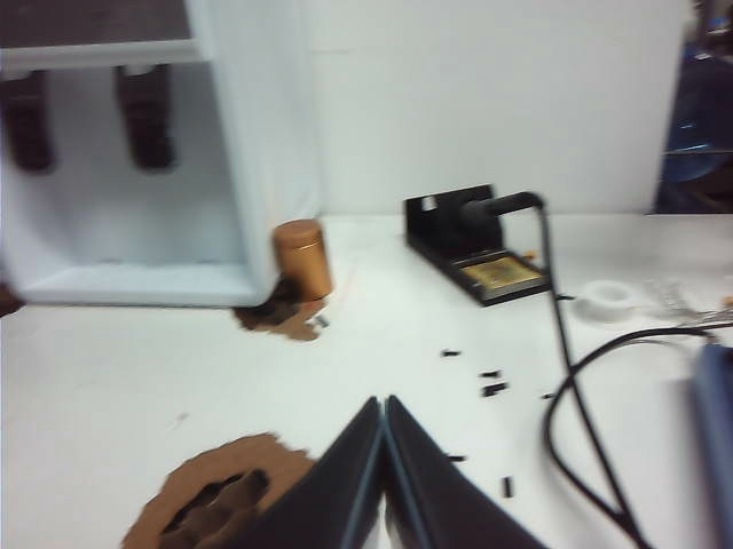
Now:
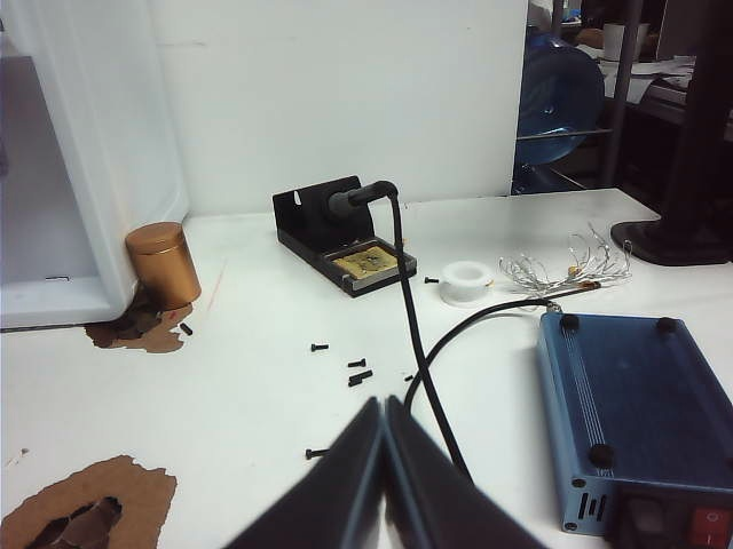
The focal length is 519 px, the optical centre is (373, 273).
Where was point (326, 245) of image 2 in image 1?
[455, 252]
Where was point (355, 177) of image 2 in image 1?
[488, 186]
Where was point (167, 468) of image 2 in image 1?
[307, 451]
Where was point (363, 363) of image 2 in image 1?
[498, 374]
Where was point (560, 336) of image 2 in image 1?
[724, 371]
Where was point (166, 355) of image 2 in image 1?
[304, 344]
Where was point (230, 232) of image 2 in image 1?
[359, 233]
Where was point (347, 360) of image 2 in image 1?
[481, 370]
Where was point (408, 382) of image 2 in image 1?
[545, 401]
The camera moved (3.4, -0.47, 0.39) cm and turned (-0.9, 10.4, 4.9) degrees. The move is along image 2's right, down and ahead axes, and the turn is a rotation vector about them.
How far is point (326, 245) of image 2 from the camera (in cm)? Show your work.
Match in image 1: (455, 252)
Lens distortion: small
Without the rotation = (455, 252) rotated by (0.9, -10.4, -4.9) degrees = (358, 241)
Shift in x = 358 − 326 = 32 px
Pixels from centre = 358 − 373 = -15 px
Depth = (focal length × move right − pixels from centre × move ahead) ÷ shift = (519 × 3.4 − (-15) × 0.39) ÷ 32 = (1764.6 − (-5.85)) ÷ 32 = 1770.45 ÷ 32 = 55.3 cm
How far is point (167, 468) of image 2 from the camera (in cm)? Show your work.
Match in image 1: (307, 451)
Lens distortion: small
Without the rotation = (307, 451) rotated by (0.9, -10.4, -4.9) degrees = (225, 458)
Shift in x = 225 − 167 = 58 px
Pixels from centre = 225 − 373 = -148 px
Depth = (focal length × move right − pixels from centre × move ahead) ÷ shift = (519 × 3.4 − (-148) × 0.39) ÷ 58 = (1764.6 − (-57.72)) ÷ 58 = 1822.32 ÷ 58 = 31.4 cm
